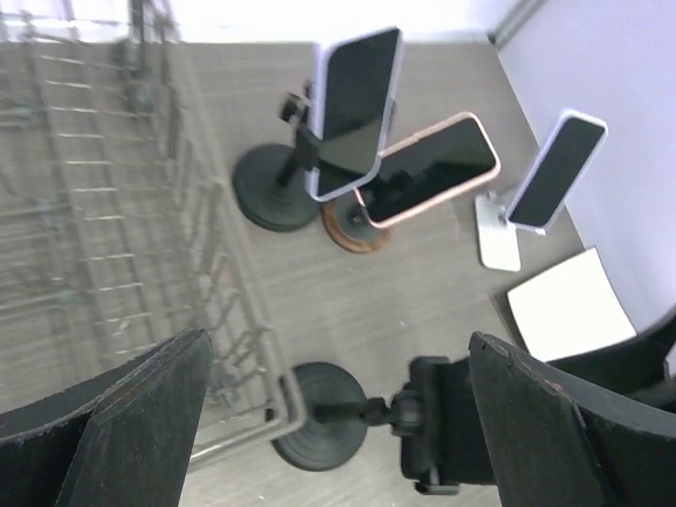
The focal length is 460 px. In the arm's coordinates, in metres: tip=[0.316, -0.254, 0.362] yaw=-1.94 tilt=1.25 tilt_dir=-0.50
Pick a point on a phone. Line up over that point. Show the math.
Phone: at (450, 158)
Going straight down, the gripper lands at: (210, 413)
Error right in the image ≈ 0.204 m
Error up in the image ≈ 0.254 m
Image right, in the arm's axes = (cos(yaw), sin(yaw)) = (cos(-1.94), sin(-1.94)) = (-0.361, -0.933)
Image up, in the arm's axes = (-sin(yaw), cos(yaw)) = (0.933, -0.361)
Move = error right * image right + error up * image up = 0.204 * (-0.361, -0.933) + 0.254 * (0.933, -0.361) = (0.163, -0.282) m
Target = tip + move = (0.316, -0.254) + (0.163, -0.282) = (0.479, -0.536) m
Distance to move = sqrt(0.163^2 + (-0.282)^2) = 0.326 m
Lined up before the move (within 0.02 m)? 0.326 >= 0.02, so no
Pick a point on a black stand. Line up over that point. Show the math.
Black stand: at (274, 201)
Going straight down, the gripper lands at: (210, 413)
Error right in the image ≈ 0.047 m
Error up in the image ≈ 0.234 m
Image right, in the arm's axes = (cos(yaw), sin(yaw)) = (cos(-1.94), sin(-1.94)) = (-0.361, -0.933)
Image up, in the arm's axes = (-sin(yaw), cos(yaw)) = (0.933, -0.361)
Move = error right * image right + error up * image up = 0.047 * (-0.361, -0.933) + 0.234 * (0.933, -0.361) = (0.201, -0.128) m
Target = tip + move = (0.316, -0.254) + (0.201, -0.128) = (0.517, -0.382) m
Distance to move = sqrt(0.201^2 + (-0.128)^2) = 0.238 m
Lined up before the move (within 0.02 m)? 0.238 >= 0.02, so no
